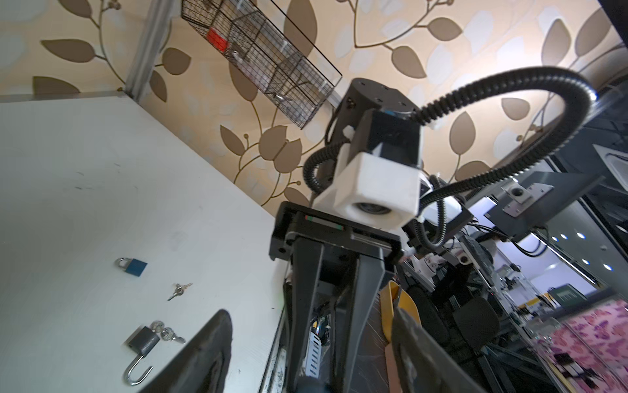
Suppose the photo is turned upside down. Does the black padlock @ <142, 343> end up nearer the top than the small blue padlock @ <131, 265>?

yes

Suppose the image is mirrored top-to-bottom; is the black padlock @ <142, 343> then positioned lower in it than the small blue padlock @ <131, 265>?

no

